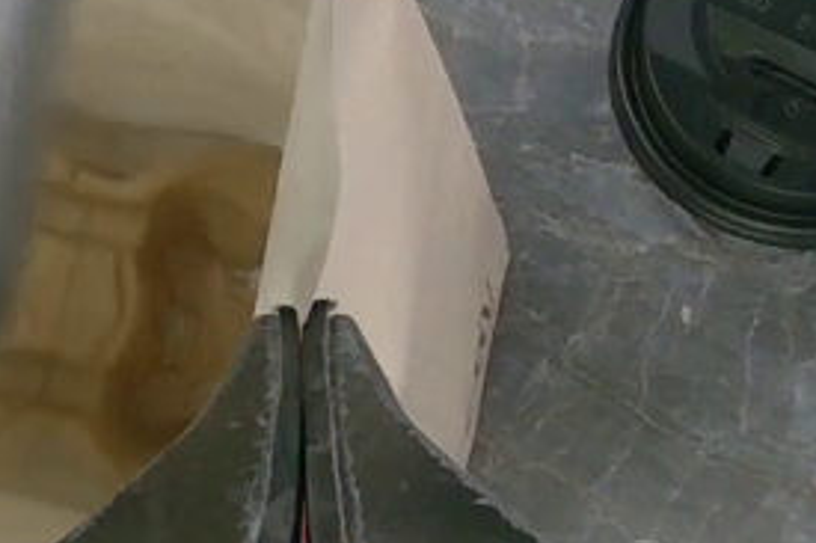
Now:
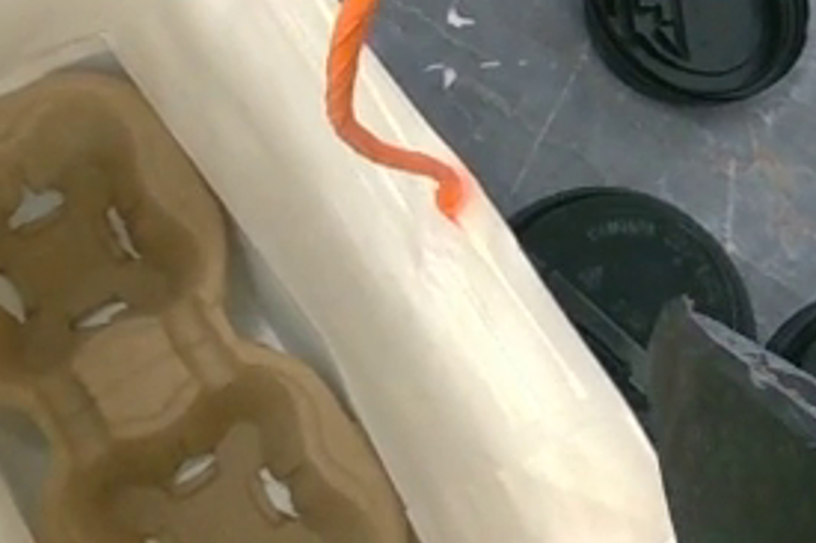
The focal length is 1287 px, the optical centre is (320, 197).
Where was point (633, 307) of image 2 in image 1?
out of view
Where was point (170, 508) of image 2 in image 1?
hidden
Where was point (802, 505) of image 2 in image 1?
on the gripper
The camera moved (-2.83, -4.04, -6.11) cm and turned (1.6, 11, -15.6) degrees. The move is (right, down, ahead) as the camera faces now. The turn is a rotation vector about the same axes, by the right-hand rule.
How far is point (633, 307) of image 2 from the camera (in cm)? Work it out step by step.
Same point in image 1: out of view, so can't triangulate
Depth ≈ 38.0 cm
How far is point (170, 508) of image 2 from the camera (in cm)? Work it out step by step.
Same point in image 1: hidden, so can't triangulate
Depth ≈ 44.2 cm
